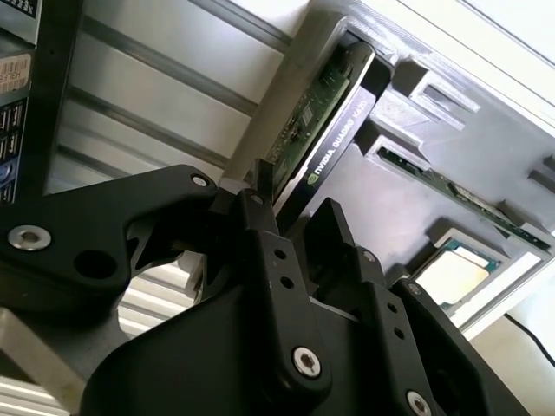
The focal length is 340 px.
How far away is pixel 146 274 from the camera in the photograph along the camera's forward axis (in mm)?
266

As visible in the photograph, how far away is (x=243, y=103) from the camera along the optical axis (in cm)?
19.6

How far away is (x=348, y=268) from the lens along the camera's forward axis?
119 mm

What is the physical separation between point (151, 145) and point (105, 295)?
6.45 inches

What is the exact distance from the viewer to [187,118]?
0.657ft

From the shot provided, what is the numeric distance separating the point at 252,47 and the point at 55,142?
12.3cm

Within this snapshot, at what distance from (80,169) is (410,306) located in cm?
20.8

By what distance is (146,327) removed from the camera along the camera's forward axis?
0.300m

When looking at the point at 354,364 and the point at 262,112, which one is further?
the point at 262,112

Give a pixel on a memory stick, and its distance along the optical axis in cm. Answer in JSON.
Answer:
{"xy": [460, 195], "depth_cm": 19.9}

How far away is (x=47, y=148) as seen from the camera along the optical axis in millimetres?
190

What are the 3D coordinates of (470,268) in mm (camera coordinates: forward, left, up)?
(233, -133, -42)

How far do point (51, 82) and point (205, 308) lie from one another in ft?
0.541

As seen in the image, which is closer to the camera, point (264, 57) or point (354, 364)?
point (354, 364)

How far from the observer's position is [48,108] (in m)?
0.178

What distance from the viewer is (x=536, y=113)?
198 millimetres

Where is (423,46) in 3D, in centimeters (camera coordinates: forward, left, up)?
(17.7, -7.7, 8.4)

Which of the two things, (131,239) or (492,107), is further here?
(492,107)
